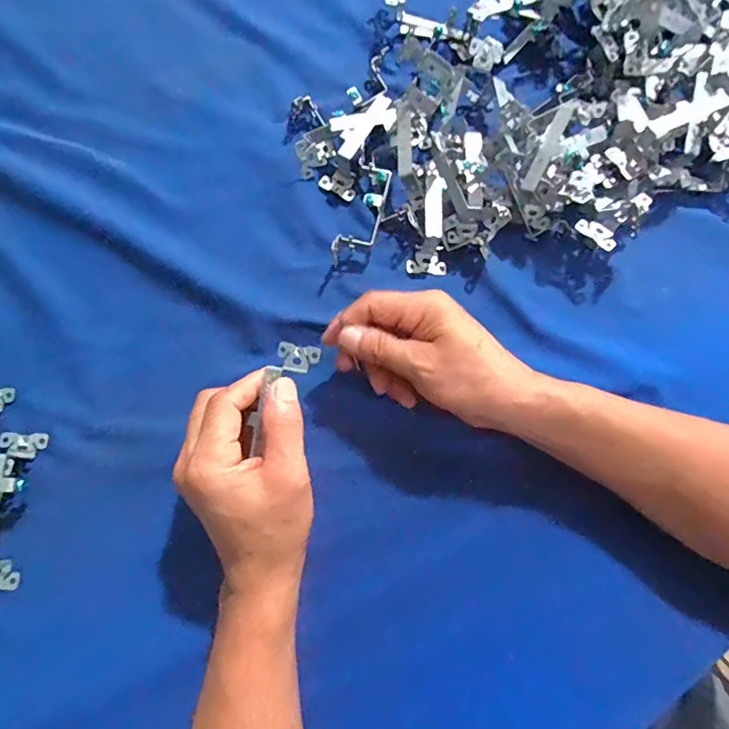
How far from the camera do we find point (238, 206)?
1.364ft

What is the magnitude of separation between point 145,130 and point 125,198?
77 millimetres

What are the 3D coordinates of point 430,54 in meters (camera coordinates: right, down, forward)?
(0.061, -0.287, 0.451)

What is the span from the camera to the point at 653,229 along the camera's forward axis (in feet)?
1.39

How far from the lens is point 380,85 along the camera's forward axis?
17.50 inches

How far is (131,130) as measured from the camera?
1.437 ft

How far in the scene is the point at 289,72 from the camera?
0.46 m

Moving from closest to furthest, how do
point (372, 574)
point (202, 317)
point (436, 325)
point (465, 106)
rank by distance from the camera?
point (436, 325) < point (202, 317) < point (465, 106) < point (372, 574)

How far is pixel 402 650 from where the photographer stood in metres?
0.47

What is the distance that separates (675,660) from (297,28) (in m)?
0.69

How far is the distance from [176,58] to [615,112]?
401 mm

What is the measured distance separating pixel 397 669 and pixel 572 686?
16.5 centimetres

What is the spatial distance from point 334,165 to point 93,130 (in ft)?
0.72

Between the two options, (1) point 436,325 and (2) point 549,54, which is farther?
(2) point 549,54

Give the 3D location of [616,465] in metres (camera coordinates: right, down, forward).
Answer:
(0.167, 0.067, 0.322)

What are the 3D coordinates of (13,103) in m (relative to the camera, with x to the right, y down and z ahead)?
(-0.318, -0.236, 0.440)

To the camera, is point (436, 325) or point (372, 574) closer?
point (436, 325)

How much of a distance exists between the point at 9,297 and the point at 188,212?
0.515 feet

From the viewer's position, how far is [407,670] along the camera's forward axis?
0.47 meters

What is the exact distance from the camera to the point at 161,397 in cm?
36.7

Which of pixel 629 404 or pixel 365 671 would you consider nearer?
pixel 629 404

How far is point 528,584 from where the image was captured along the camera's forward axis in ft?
1.62

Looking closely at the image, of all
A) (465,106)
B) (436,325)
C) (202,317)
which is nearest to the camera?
(436,325)
